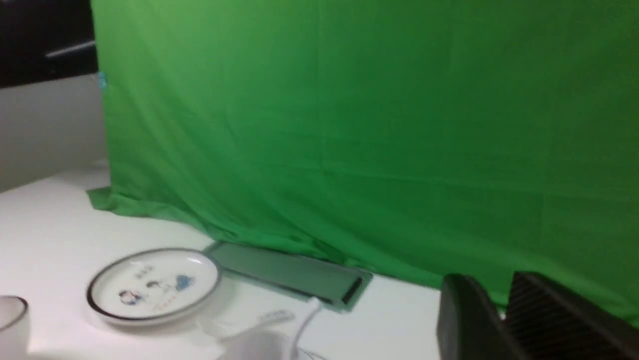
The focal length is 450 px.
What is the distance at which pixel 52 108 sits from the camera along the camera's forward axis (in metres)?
1.15

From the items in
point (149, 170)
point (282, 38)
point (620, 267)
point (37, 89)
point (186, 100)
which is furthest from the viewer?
point (37, 89)

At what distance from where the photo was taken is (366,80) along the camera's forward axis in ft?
2.21

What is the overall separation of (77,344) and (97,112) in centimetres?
80.2

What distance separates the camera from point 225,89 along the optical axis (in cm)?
79.0

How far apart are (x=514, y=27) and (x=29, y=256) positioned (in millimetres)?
829

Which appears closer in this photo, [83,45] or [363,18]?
[363,18]

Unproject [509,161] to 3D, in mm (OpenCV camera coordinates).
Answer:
(247, -37, 619)

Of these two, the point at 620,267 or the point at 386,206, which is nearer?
the point at 620,267

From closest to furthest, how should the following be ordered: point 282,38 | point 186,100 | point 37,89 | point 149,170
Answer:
point 282,38
point 186,100
point 149,170
point 37,89

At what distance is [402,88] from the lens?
653 mm

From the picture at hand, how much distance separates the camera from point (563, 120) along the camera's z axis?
0.58 meters

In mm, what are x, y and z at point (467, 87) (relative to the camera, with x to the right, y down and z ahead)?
(188, -136, 616)

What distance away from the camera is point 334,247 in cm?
77.3

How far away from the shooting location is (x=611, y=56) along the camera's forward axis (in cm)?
54.0

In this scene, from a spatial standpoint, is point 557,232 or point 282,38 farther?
point 282,38

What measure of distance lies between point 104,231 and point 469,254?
0.66 m

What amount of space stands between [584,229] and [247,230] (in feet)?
1.78

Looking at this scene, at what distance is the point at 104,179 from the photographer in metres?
1.09

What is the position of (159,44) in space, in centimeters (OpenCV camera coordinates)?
(-30.8, -26.2, 82.9)

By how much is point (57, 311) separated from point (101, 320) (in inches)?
2.87

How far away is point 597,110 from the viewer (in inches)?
22.08

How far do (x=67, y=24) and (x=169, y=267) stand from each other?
0.75 m
